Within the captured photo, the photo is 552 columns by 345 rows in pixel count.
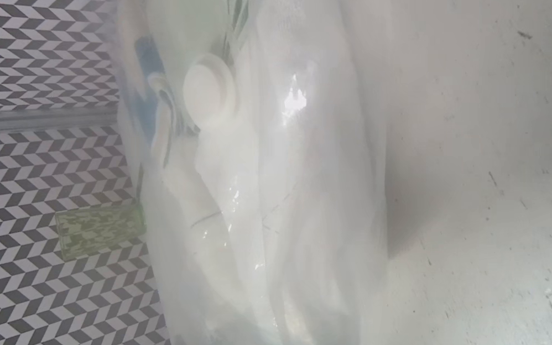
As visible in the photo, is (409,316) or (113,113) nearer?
(409,316)

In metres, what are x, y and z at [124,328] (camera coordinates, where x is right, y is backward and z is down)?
(-0.294, -0.783, 0.288)

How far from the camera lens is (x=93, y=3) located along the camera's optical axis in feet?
2.005

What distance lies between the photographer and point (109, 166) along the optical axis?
2.735 ft

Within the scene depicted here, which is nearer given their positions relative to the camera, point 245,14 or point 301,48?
point 301,48

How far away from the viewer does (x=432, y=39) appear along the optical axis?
5.82 inches

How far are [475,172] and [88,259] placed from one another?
0.795m

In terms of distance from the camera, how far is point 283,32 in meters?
0.182

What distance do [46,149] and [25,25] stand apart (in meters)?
0.253

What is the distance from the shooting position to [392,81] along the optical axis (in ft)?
0.545

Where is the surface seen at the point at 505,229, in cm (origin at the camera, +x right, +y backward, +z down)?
(9.0, -13.7, 2.1)

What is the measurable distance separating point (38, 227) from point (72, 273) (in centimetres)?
10.3

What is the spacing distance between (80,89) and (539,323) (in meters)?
0.869

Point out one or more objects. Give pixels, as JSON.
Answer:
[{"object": "vacuum bag", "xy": [305, 193]}]

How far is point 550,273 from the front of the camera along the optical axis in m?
0.126

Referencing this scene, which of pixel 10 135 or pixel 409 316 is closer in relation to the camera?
pixel 409 316

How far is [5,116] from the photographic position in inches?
30.39

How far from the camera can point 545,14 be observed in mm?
113
